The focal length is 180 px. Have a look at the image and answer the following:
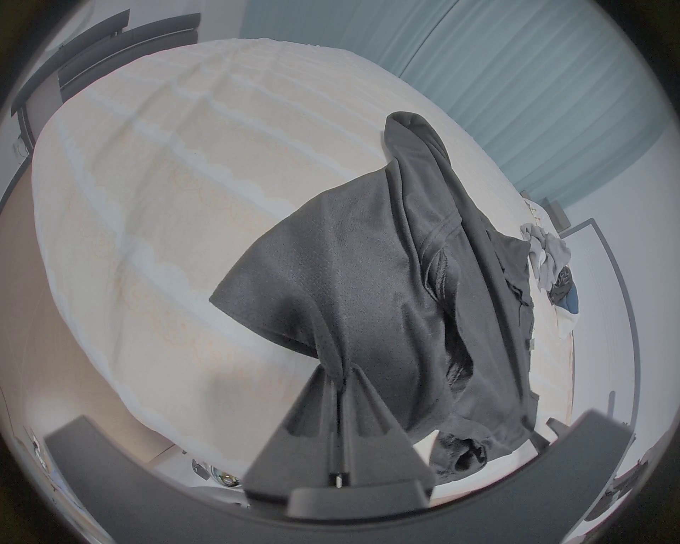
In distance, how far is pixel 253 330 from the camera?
87 mm

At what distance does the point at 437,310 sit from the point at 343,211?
100mm

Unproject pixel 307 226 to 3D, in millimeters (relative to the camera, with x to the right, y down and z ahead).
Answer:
(-20, -27, 108)

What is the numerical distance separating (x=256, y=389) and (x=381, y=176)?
186 mm

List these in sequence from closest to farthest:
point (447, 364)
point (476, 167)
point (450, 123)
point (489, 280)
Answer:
point (447, 364) < point (489, 280) < point (476, 167) < point (450, 123)

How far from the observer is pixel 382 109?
10.68 inches

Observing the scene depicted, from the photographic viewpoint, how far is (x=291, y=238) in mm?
104

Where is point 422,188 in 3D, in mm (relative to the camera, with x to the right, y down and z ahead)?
(84, -85, 166)

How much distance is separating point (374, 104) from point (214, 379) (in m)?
0.439

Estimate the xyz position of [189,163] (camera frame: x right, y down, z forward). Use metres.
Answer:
(-0.111, -0.080, 0.098)

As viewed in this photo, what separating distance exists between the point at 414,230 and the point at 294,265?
10.0 cm

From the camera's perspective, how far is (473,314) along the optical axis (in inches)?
5.92

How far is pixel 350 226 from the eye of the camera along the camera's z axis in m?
0.125

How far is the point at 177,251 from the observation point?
8.1 centimetres

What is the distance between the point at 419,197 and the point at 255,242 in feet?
0.473

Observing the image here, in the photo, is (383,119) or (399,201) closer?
(399,201)

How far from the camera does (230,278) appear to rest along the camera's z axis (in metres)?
0.089

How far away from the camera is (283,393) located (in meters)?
0.082

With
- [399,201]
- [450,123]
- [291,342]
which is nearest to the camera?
[291,342]

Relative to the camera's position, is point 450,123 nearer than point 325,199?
No

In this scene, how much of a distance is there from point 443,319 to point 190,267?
17.0 centimetres

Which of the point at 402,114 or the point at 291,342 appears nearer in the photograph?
the point at 291,342

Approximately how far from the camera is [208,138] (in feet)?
0.363
